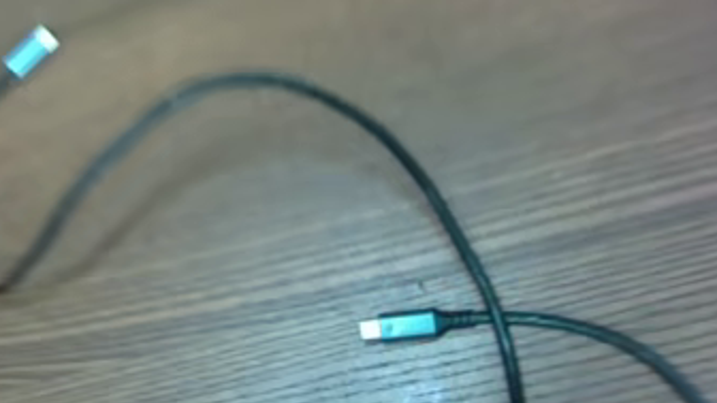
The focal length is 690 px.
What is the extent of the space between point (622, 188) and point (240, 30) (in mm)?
182

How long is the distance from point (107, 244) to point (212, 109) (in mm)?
80

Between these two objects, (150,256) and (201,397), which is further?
(150,256)

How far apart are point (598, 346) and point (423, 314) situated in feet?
0.21

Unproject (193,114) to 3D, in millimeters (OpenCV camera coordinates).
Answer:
(-79, -41, 324)

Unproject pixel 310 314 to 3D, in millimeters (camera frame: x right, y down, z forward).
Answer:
(-20, 47, 285)

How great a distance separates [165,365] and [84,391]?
0.04 metres

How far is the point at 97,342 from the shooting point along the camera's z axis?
0.953ft

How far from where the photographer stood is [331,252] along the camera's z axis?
0.961ft

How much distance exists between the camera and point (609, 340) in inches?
10.59

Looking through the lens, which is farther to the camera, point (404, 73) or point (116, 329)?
point (404, 73)

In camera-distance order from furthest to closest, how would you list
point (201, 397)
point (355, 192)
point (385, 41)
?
point (385, 41), point (355, 192), point (201, 397)

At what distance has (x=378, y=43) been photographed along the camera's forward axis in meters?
0.32

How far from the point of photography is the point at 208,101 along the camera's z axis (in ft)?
1.07

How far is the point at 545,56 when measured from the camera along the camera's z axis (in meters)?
0.31

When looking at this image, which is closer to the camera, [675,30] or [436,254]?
[436,254]

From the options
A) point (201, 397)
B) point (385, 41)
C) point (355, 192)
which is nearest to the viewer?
point (201, 397)

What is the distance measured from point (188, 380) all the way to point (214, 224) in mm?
69

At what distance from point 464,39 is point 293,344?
15.2cm

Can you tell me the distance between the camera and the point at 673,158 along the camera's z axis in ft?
0.95

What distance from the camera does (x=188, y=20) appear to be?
1.123 feet

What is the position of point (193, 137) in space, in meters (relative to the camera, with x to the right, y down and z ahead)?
(-0.078, -0.030, 0.319)

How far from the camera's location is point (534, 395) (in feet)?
0.87
